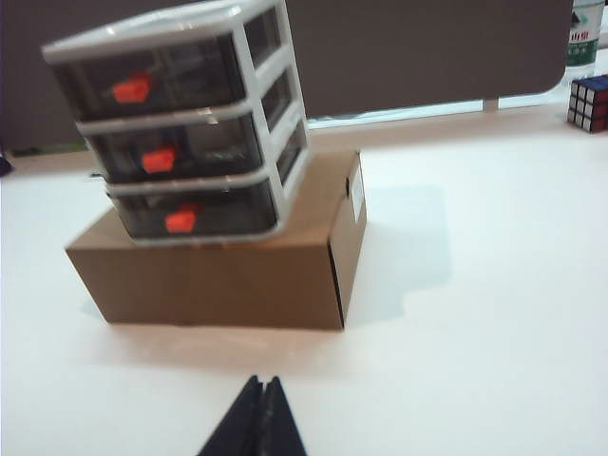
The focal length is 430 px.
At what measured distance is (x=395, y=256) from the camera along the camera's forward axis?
0.440 meters

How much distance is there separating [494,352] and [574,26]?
618 mm

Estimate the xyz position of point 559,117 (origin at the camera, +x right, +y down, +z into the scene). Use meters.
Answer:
(0.371, -0.163, 0.645)

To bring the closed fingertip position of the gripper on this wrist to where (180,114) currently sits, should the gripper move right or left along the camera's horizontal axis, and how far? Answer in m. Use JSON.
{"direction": "left", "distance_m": 0.075}

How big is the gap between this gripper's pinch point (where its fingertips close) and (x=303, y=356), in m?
0.264

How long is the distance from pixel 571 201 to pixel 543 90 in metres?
0.297

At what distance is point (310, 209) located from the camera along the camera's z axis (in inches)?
14.26

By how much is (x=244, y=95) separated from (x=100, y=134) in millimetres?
110

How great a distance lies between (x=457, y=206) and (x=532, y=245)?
10.0 cm

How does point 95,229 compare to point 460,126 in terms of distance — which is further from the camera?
point 460,126

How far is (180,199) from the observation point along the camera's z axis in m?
0.325

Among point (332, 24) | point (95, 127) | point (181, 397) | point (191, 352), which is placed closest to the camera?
point (95, 127)

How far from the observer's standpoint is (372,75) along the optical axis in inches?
27.64

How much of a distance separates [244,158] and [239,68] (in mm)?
59

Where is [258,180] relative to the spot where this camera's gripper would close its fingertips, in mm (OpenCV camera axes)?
(-27, -70, 212)

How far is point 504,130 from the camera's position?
2.101 feet

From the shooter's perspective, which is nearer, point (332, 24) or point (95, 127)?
point (95, 127)

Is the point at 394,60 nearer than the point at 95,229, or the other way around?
the point at 95,229

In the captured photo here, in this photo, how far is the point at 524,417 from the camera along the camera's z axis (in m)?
0.278

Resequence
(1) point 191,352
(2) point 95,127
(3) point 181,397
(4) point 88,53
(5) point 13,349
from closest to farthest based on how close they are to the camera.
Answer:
1. (4) point 88,53
2. (2) point 95,127
3. (3) point 181,397
4. (1) point 191,352
5. (5) point 13,349

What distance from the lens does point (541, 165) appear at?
539mm

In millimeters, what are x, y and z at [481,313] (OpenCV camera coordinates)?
(141, 71, 357)

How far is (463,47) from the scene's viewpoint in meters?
0.658

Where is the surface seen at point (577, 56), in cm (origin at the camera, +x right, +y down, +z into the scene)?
(44.2, -28.1, 71.4)

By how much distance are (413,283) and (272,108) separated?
8.02 inches

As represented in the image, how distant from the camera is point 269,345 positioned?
1.209ft

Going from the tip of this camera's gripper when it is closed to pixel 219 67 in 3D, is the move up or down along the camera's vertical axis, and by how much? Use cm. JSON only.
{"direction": "up", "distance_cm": 13.4}
